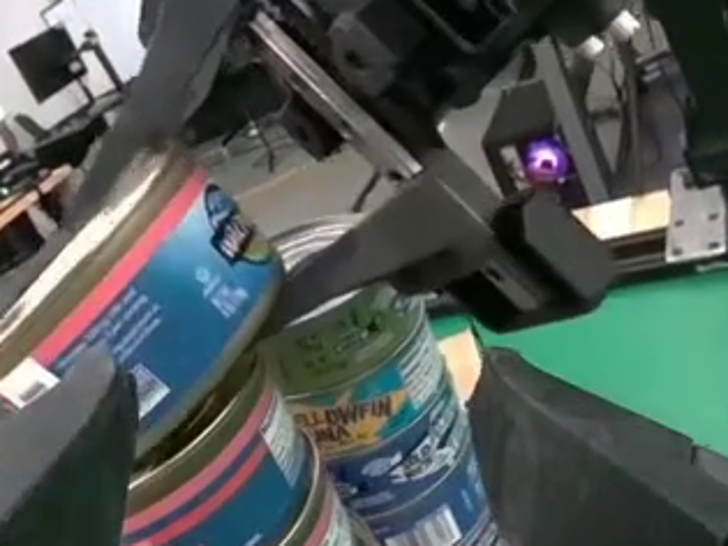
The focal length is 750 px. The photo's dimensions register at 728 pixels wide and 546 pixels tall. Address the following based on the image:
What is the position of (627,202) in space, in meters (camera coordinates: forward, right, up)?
(0.930, 0.298, 0.082)

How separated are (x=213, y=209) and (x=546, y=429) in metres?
0.121

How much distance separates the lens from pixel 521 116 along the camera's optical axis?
240.2 centimetres

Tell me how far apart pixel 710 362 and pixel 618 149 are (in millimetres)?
1907

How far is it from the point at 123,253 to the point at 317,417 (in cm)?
13.4

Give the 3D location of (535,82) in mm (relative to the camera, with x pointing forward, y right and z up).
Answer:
(2535, 535, 618)

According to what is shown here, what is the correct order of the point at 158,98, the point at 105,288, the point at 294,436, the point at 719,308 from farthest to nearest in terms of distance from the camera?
1. the point at 719,308
2. the point at 294,436
3. the point at 158,98
4. the point at 105,288

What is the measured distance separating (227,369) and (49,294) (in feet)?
0.159

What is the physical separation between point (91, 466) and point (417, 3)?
0.526ft

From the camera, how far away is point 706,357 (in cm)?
67.8

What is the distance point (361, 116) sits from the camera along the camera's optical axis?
0.222 meters

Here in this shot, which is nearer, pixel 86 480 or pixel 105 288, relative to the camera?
pixel 86 480

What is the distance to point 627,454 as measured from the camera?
0.254 feet

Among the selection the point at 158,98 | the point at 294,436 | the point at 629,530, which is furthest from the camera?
the point at 294,436

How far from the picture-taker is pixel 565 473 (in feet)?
0.278

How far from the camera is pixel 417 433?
0.973 ft

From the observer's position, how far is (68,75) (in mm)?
4771

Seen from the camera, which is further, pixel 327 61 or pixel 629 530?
pixel 327 61

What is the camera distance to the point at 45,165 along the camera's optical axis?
14.037ft

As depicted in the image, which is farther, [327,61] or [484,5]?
[327,61]

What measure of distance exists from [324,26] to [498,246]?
3.11 inches

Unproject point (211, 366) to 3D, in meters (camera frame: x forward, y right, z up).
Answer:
(0.181, -0.038, -0.023)

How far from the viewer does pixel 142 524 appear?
185mm
